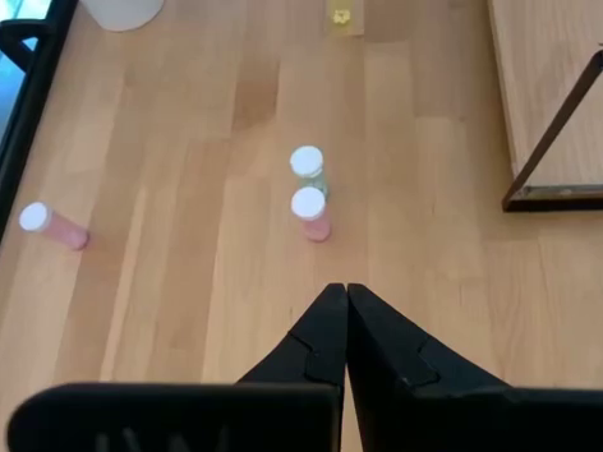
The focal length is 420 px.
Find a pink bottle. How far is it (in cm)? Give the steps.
Location: (41, 221)
Endpoints: (22, 211), (86, 243)
Span in the image = sqrt((86 - 22)^2 + (243 - 211)^2) = 72 px
Real span ≈ 6.3 cm
Distance from the camera = focal length * real span / span in the image = 420 * 6.3 / 72 = 36.8 cm
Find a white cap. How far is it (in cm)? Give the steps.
Location: (308, 204)
Endpoints: (291, 203), (325, 203)
Span in the image = 325 - 291 = 34 px
Real span ≈ 2.6 cm
Distance from the camera = focal length * real span / span in the image = 420 * 2.6 / 34 = 32.1 cm
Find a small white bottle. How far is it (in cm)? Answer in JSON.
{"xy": [308, 158], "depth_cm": 33.6}
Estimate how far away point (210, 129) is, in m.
0.44
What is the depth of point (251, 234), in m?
0.39
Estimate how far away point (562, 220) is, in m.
0.35
